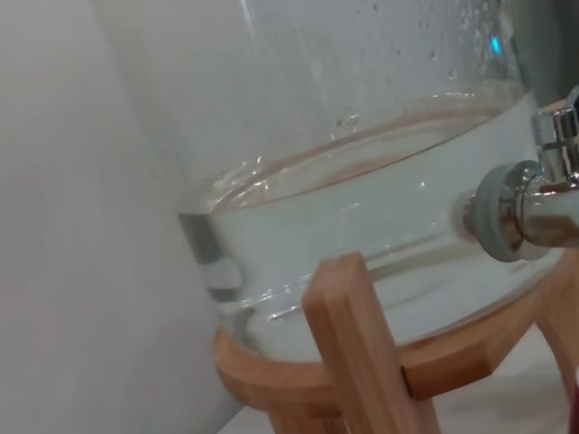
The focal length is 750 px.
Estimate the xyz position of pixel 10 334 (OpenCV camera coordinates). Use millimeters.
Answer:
(-139, 58, 377)

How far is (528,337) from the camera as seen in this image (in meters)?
0.45

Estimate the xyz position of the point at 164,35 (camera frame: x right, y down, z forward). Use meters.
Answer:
(-0.043, -0.062, 0.256)

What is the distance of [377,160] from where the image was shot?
0.24m

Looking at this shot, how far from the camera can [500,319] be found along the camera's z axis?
0.26 meters

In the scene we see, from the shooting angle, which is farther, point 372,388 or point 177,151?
point 177,151

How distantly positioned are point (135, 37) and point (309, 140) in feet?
0.24

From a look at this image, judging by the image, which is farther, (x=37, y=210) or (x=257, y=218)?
(x=37, y=210)

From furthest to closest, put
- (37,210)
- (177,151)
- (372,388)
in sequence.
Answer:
(37,210) → (177,151) → (372,388)

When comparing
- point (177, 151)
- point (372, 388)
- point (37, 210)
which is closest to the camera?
point (372, 388)

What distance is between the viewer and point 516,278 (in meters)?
0.26

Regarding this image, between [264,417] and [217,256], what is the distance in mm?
222

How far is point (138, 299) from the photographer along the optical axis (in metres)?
0.44

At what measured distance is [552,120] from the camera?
0.23 m

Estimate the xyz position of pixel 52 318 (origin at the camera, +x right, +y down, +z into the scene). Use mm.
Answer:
(-124, 53, 396)

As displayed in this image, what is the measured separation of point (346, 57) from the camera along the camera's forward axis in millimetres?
240

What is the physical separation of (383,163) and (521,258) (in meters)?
0.06

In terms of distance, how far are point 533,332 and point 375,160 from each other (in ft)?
0.82

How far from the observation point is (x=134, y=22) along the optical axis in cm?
26.0

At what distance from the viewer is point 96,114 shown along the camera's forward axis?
16.82 inches

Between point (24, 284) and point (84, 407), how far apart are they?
0.249 ft

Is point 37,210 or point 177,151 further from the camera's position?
point 37,210

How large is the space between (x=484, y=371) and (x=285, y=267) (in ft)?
0.23
